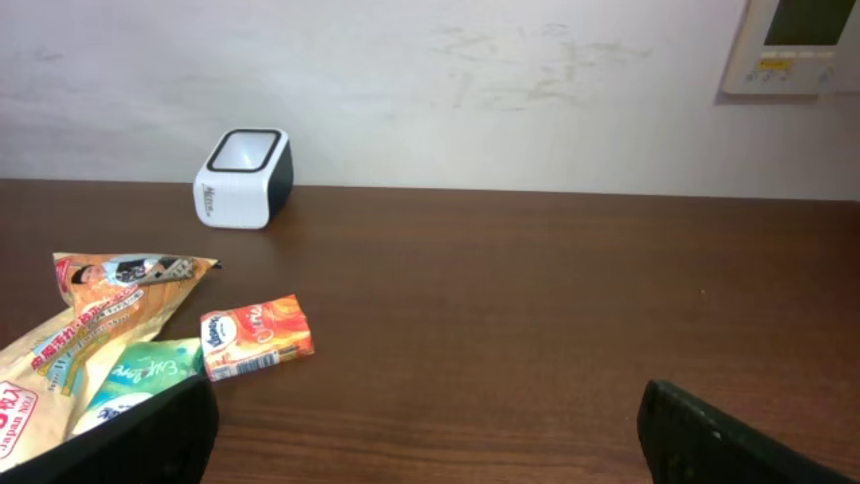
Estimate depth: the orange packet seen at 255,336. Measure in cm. Maybe 32.0 cm.
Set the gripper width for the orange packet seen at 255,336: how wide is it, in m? It's about 0.048 m across.
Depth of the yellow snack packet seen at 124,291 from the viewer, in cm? The yellow snack packet seen at 124,291 sits about 32.3 cm away.
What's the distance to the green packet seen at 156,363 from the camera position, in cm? It's 29.1 cm away.
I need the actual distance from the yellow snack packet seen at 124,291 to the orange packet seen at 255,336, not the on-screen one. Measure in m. It comes to 0.105 m.
